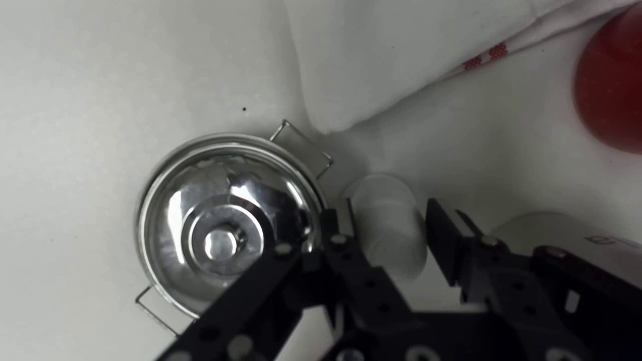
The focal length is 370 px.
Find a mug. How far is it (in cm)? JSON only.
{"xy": [614, 82], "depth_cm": 17.1}
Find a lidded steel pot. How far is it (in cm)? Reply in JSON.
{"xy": [225, 235], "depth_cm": 17.1}
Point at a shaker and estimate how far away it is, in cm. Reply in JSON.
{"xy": [393, 233], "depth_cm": 15.0}
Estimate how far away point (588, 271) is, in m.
0.11
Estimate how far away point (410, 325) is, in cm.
8.2
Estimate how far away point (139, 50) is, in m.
0.21
